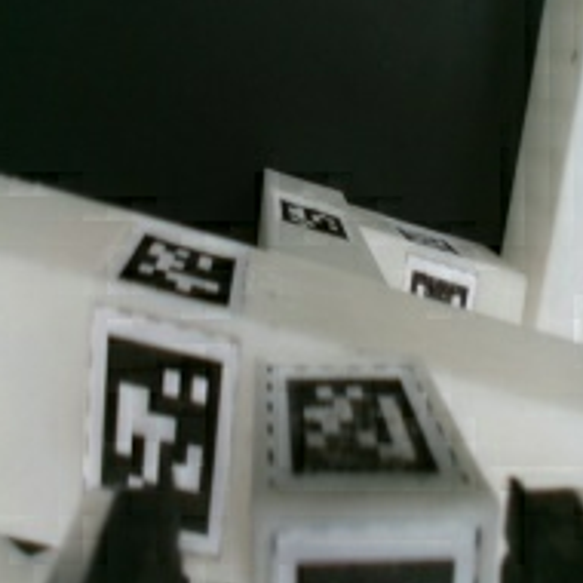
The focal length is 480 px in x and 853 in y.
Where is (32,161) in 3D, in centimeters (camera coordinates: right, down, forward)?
(-9.2, -2.6, 17.6)

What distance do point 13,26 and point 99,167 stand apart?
0.04 metres

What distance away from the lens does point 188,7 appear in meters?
0.17

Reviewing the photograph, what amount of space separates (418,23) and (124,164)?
111 millimetres

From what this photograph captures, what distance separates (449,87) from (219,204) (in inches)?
3.52

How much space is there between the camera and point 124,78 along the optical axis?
174mm

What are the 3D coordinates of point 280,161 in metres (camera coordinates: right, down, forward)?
(-0.004, -0.027, 0.180)

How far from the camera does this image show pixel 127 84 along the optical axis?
17.4cm

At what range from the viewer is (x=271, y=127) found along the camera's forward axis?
0.18 m

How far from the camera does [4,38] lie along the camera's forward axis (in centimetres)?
17.1

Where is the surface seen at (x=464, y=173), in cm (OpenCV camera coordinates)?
(6.6, -2.5, 18.3)

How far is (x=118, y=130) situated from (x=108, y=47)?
0.02 meters

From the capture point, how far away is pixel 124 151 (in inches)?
6.97

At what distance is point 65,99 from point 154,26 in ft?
0.11

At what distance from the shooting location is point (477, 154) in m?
0.18

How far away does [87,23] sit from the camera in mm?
171

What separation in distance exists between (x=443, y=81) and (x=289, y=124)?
0.06 meters

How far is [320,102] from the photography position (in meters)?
0.18
